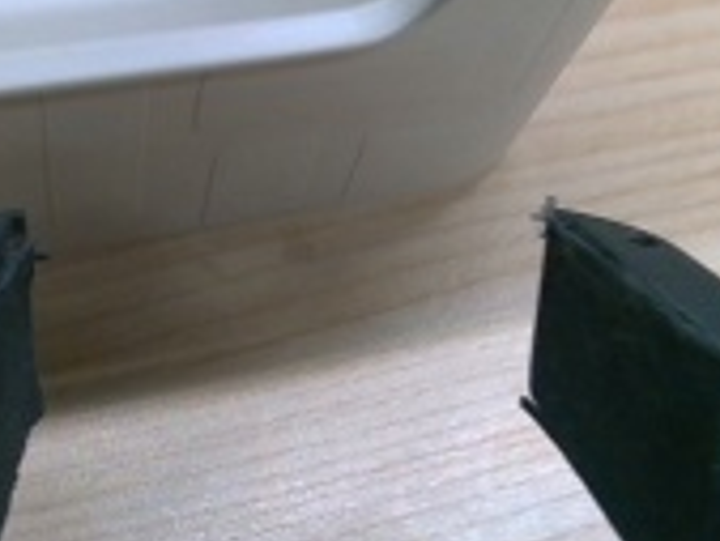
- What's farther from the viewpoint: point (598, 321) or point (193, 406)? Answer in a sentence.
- The more distant is point (193, 406).
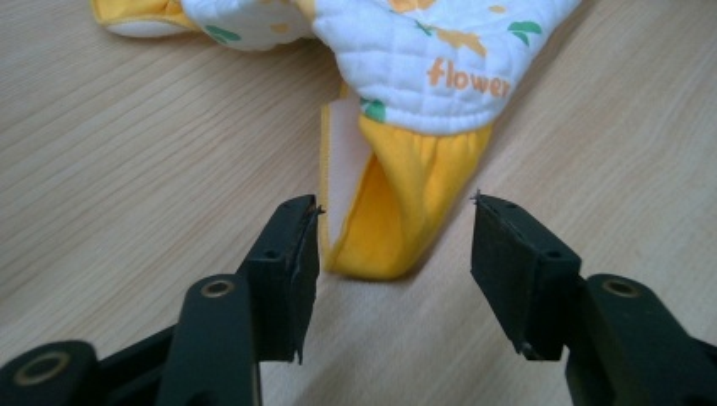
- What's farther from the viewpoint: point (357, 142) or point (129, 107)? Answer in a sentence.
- The more distant is point (129, 107).
